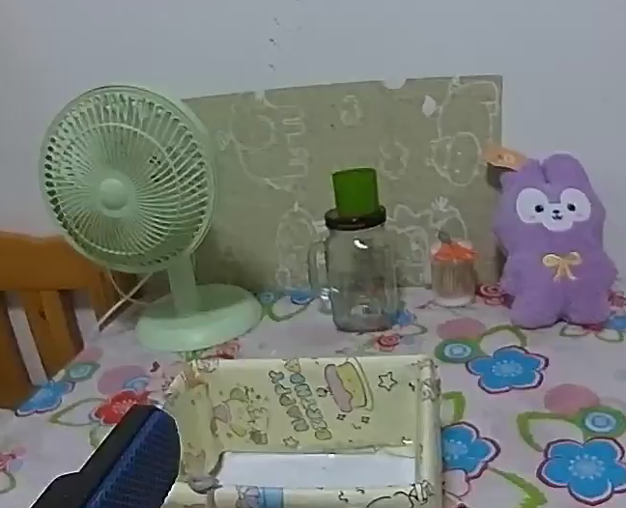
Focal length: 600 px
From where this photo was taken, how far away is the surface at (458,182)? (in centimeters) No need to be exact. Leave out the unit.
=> 77
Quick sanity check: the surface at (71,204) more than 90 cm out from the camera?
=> no
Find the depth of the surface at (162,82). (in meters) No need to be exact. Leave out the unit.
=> 0.81
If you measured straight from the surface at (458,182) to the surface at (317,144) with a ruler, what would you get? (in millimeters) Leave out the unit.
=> 197
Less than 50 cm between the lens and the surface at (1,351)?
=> no
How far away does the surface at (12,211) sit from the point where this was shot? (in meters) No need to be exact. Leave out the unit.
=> 0.94
